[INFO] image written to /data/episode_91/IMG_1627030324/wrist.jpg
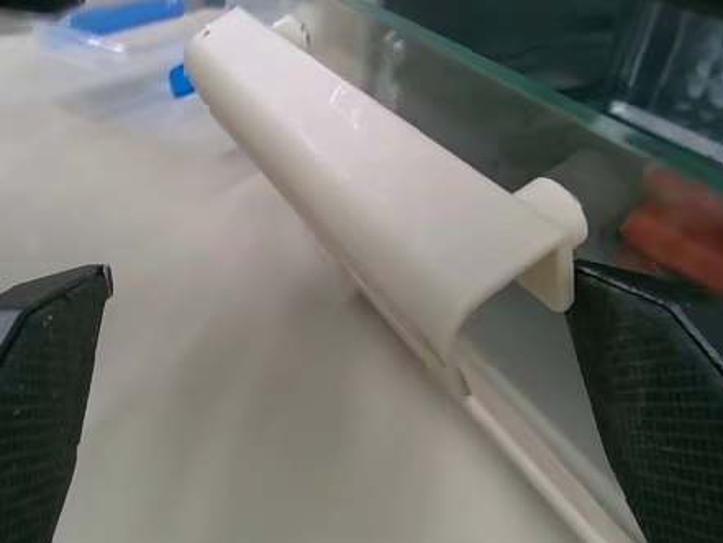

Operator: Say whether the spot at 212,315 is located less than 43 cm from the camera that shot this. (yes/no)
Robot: Yes.
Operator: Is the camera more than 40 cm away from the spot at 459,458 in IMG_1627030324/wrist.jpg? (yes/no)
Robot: No.
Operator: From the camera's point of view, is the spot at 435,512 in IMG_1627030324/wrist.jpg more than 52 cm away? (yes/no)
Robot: No.
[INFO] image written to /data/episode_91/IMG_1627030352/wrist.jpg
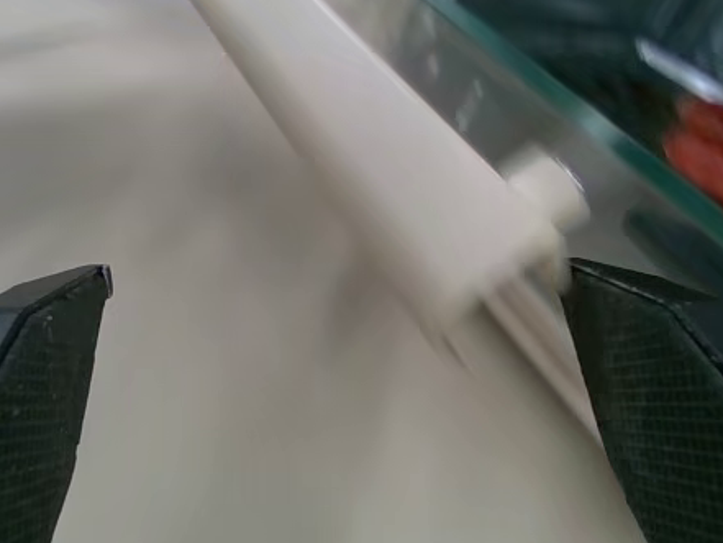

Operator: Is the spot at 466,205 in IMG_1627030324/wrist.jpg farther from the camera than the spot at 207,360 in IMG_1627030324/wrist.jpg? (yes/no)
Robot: No.
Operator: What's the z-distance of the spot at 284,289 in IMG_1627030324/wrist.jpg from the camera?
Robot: Roughly 34.0 cm from the viewpoint.
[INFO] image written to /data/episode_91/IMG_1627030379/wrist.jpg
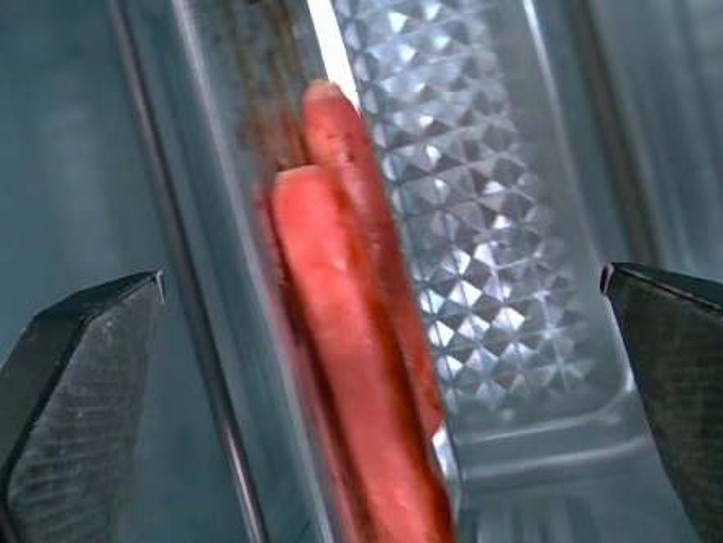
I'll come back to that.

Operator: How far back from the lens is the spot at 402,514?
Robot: The depth is 15.4 cm.
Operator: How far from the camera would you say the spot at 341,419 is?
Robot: Somewhere near 14.7 cm.
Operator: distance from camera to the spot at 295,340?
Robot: 13.5 cm, roughly.
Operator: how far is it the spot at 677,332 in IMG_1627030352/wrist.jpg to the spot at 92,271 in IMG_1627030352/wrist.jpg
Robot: Roughly 8.0 cm in a straight line.
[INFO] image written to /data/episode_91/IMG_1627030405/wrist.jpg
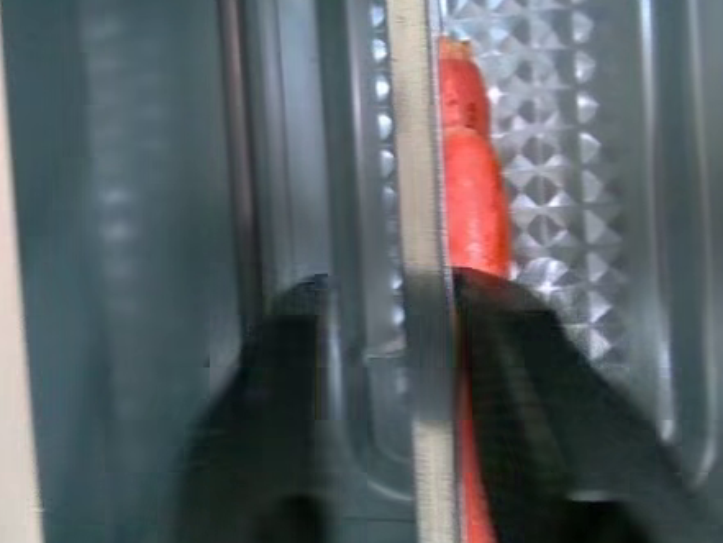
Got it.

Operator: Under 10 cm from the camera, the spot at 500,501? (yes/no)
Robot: Yes.
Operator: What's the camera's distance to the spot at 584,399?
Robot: 7.0 cm.
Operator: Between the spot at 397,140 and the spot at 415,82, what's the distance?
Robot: About 0.8 cm apart.
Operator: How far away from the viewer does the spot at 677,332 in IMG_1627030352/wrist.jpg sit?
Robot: Maybe 7.5 cm.
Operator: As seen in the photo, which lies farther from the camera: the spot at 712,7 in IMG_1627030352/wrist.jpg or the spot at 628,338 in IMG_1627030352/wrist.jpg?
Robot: Looks like the spot at 712,7 in IMG_1627030352/wrist.jpg.
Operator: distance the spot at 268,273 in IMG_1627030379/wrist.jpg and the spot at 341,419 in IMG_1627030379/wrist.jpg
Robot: 3.9 cm or so.
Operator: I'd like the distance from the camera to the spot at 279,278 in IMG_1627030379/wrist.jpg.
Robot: Estimated at 13.5 cm.
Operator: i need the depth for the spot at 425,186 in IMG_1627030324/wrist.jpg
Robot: 10.5 cm.
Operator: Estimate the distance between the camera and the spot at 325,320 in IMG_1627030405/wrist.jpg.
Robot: Depth: 8.7 cm.
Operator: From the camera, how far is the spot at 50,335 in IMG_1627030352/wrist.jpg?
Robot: Approximately 7.6 cm.
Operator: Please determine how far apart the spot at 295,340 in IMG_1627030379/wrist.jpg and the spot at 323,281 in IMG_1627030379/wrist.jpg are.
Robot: roughly 1.4 cm
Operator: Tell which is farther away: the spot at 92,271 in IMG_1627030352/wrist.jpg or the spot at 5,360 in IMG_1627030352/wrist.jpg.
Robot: The spot at 92,271 in IMG_1627030352/wrist.jpg is farther.
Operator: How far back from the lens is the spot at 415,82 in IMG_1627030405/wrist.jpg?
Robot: I'd estimate 8.5 cm.
